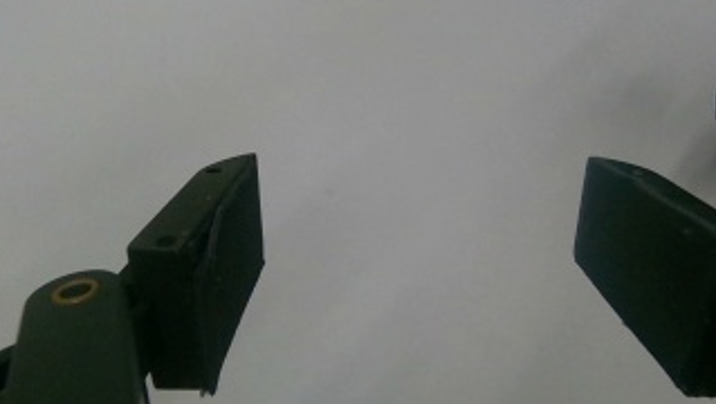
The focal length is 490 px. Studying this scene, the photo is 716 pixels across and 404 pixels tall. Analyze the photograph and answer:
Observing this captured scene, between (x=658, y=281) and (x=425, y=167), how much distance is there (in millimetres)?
171

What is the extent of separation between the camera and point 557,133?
0.276 meters

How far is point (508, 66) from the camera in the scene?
0.985 ft

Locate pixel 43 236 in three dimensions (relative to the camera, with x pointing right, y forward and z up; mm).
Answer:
(-129, 201, -14)

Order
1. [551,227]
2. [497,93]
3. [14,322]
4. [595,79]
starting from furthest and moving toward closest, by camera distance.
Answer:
[595,79] > [497,93] > [551,227] > [14,322]

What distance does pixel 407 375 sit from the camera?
194 mm

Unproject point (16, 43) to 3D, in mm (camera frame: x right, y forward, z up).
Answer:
(-177, 250, 82)

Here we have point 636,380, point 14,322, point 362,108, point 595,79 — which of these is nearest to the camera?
point 14,322

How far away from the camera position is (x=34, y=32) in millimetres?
256

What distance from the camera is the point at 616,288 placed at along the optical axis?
9.2 centimetres

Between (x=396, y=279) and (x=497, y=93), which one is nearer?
(x=396, y=279)

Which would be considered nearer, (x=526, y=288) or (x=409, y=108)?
(x=526, y=288)

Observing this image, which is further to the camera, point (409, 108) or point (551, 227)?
point (409, 108)

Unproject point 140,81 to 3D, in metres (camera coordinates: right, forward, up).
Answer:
(-0.112, 0.249, 0.062)

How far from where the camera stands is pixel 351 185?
236mm

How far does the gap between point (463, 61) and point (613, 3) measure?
0.157 meters

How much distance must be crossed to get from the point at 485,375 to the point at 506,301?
0.035 meters

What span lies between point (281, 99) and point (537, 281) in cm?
15.7

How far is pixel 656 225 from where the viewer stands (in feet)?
0.265

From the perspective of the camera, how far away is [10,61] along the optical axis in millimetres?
244

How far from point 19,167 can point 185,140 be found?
70 mm

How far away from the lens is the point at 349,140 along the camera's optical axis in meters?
0.250

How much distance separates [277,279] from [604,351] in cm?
14.5
